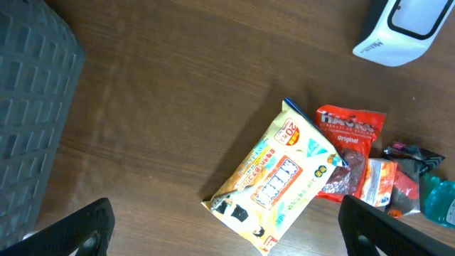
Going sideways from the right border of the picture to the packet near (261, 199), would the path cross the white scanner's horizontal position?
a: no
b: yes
b: yes
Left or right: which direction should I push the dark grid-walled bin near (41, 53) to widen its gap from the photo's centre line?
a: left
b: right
a: left
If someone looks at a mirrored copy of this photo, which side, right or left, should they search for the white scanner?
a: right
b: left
b: left
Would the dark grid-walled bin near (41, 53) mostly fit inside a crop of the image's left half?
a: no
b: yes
b: yes
